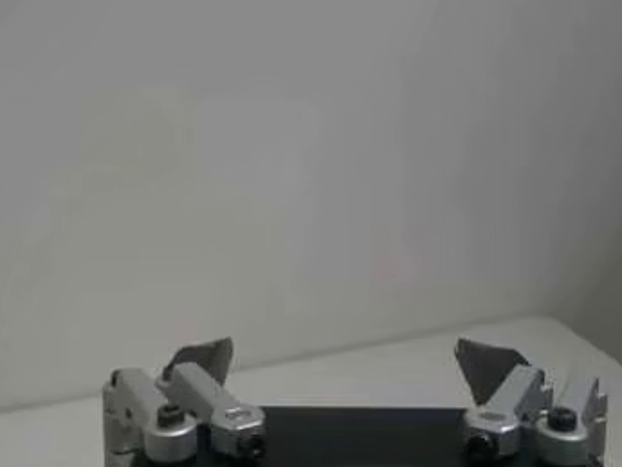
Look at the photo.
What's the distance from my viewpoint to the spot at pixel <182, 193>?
approximately 22.9 inches

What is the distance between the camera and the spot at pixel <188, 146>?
approximately 22.5 inches

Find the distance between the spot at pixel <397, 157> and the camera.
approximately 23.3 inches

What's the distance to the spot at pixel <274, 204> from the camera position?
approximately 23.3 inches

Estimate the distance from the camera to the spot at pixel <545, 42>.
approximately 22.8 inches

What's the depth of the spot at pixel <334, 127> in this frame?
approximately 22.8 inches

